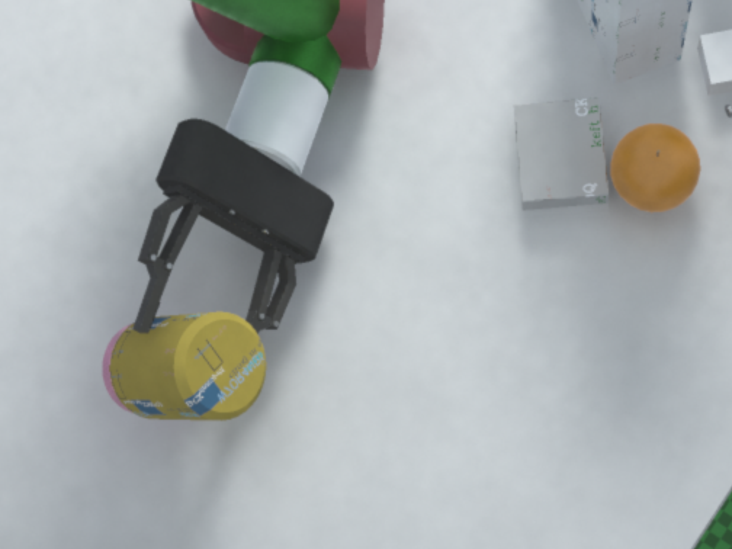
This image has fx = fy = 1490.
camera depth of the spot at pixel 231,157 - 1.17 metres
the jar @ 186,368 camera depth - 1.09 metres
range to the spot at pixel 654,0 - 1.11 metres
